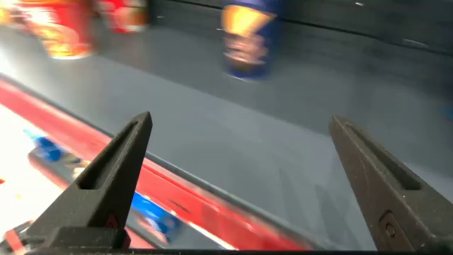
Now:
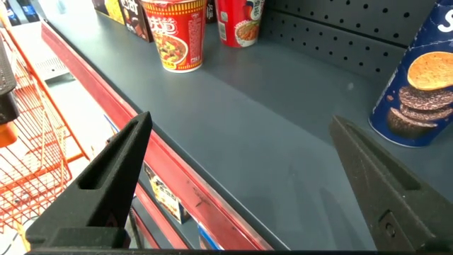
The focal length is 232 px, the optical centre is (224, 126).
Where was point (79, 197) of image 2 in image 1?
on the gripper
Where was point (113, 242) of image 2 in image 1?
on the gripper
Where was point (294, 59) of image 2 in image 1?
[180, 36]
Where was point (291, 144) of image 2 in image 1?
[169, 98]
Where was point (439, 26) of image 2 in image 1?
out of view
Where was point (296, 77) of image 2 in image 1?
[180, 49]
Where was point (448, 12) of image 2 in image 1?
out of view
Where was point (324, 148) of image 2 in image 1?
[195, 96]
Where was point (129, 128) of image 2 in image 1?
on the gripper
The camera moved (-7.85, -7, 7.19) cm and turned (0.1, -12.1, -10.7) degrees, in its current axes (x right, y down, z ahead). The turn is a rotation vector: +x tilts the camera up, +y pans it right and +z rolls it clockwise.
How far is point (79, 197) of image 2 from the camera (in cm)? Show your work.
Match in image 1: it moves with the camera, so can't triangulate
Depth by eye ≈ 7.2 cm
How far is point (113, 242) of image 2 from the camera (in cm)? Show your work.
Match in image 1: it moves with the camera, so can't triangulate
Depth by eye ≈ 6.0 cm
